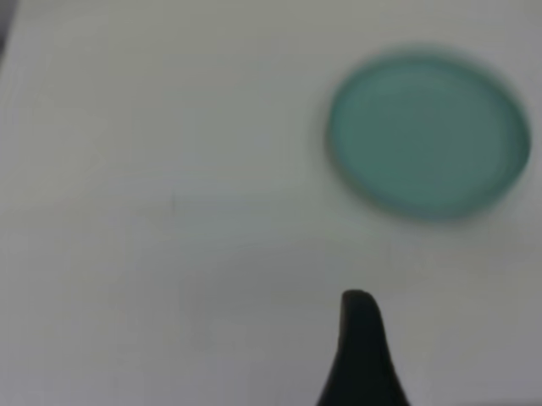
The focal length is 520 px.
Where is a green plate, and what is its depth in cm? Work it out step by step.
Position in the image: (428, 131)
Edges: (330, 109), (525, 164)
Span in pixels = sqrt((525 - 330)^2 + (164 - 109)^2) = 203 px
True span: about 19.8 cm
Depth = focal length * true span / span in pixels = 520 * 19.8 / 203 = 50.7 cm
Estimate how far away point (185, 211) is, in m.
0.495
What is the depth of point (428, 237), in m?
0.477
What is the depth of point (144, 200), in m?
0.501
